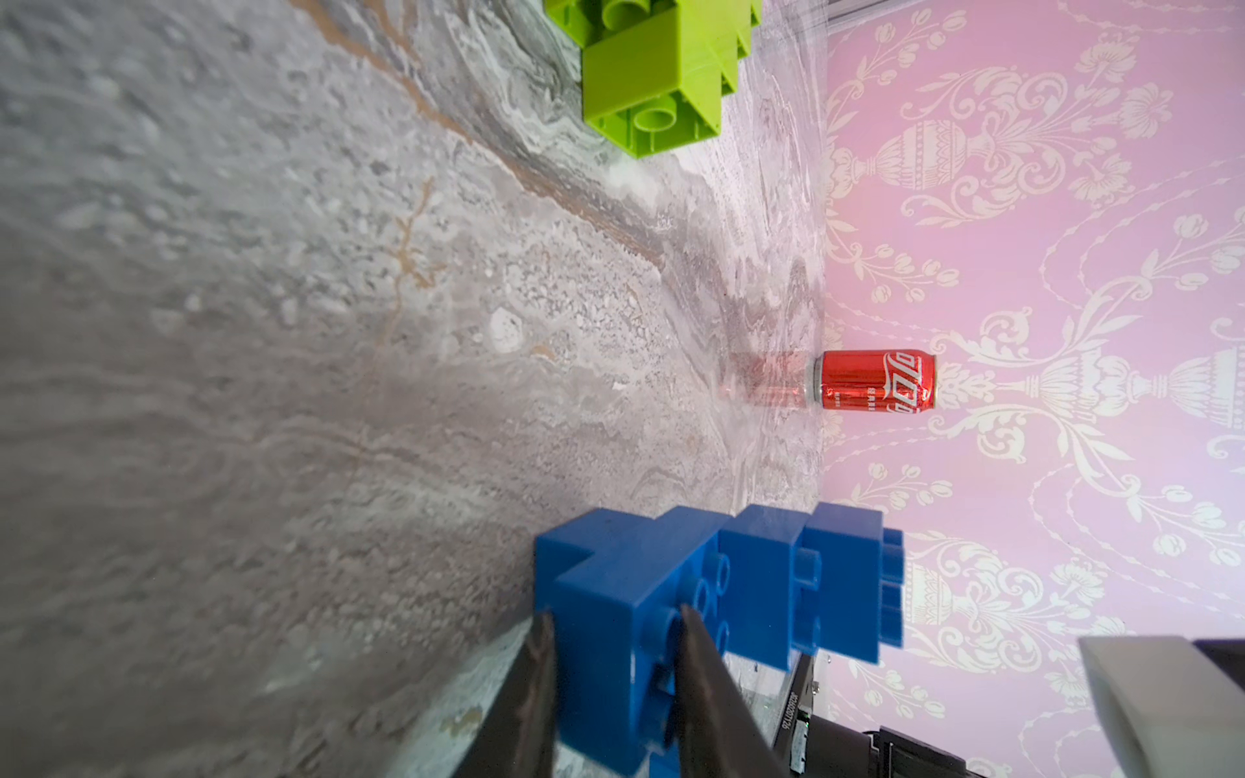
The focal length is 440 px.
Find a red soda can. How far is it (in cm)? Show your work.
Location: (866, 379)
Edges: (874, 351), (874, 410)
Apparent span = 410 - 351 = 59 px
True span ≈ 6.1 cm
Distance from the camera = focal length × true span / apparent span = 440 × 6.1 / 59 = 45.5 cm
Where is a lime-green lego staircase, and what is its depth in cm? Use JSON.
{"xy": [663, 52], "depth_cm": 11.3}
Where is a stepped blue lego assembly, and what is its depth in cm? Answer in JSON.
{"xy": [788, 579], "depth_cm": 11.1}
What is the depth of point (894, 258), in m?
0.597
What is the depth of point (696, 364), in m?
0.206
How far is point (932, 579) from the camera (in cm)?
60.3
